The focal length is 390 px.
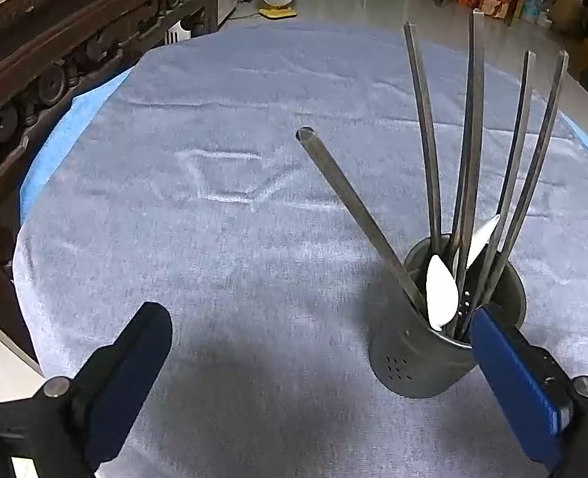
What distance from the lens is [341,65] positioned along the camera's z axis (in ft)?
1.945

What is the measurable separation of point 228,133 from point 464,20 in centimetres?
355.1

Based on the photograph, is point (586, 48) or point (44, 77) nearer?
point (44, 77)

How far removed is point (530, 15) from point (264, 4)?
322.1 cm

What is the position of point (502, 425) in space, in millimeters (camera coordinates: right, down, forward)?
(156, 149, 239)

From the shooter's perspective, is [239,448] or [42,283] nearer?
[239,448]

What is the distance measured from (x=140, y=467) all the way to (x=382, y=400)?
0.585 ft

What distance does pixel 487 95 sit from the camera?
0.579 meters

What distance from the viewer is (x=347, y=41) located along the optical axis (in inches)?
26.62

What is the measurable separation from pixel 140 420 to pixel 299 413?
0.112m

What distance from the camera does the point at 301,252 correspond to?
13.41 inches

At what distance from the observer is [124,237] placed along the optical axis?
0.335m

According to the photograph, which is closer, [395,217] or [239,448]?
[239,448]

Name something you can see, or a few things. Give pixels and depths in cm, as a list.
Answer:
- carved dark wooden sideboard (7, 53): 30.6 cm
- grey perforated metal utensil holder (407, 365): 22.3 cm

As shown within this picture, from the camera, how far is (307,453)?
0.231 m

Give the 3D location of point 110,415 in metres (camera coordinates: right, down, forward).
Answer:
(-0.041, 0.040, 0.072)

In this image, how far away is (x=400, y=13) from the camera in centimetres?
281.0

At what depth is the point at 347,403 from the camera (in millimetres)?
256
